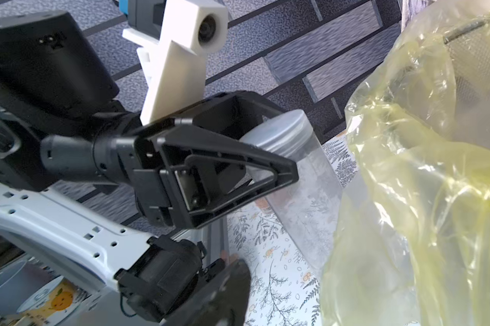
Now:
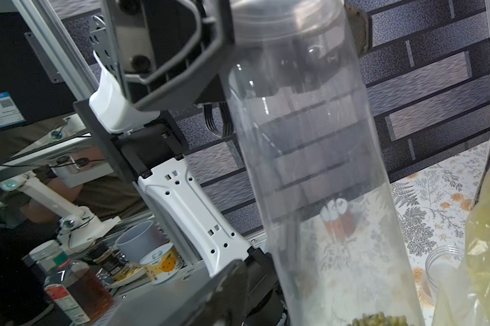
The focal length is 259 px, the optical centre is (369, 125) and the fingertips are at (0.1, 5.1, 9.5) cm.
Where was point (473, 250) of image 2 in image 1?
[349, 128]
